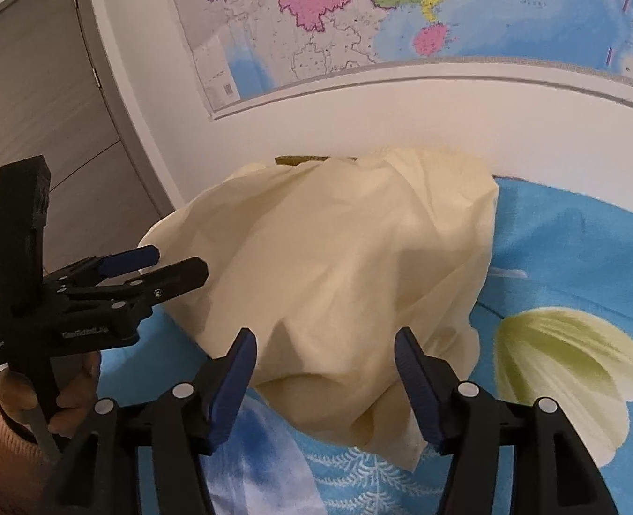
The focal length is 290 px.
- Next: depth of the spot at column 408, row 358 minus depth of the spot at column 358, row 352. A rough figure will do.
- Around -0.04 metres
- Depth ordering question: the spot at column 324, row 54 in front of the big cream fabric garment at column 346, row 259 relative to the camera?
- Nope
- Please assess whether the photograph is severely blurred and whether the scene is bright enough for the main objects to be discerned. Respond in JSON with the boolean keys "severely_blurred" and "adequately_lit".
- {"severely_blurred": false, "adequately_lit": true}
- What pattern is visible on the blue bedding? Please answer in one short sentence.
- The blue bedding bears a botanical pattern with large pale petals and white fern-like sprigs.
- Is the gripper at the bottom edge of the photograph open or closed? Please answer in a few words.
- The gripper is open.
